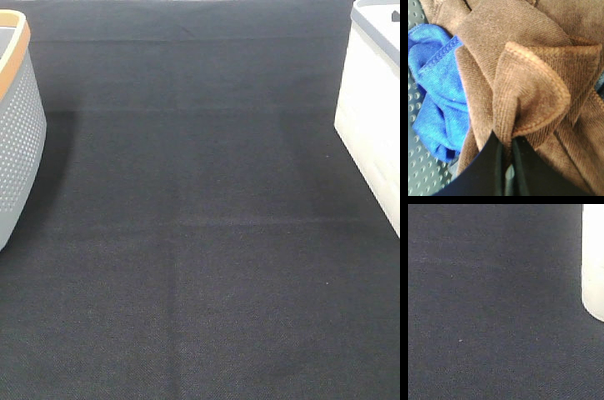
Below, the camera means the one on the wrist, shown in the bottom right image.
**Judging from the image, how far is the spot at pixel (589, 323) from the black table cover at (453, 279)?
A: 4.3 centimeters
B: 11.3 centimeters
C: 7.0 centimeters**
B: 11.3 centimeters

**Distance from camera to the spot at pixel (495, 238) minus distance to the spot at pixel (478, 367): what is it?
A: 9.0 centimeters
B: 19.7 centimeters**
A: 9.0 centimeters

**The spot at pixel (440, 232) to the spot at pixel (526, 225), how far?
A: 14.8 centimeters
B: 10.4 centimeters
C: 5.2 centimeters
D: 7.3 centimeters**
D: 7.3 centimeters

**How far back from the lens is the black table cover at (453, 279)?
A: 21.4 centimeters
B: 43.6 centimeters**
B: 43.6 centimeters

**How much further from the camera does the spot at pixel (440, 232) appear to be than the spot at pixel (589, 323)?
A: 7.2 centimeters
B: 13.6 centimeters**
A: 7.2 centimeters

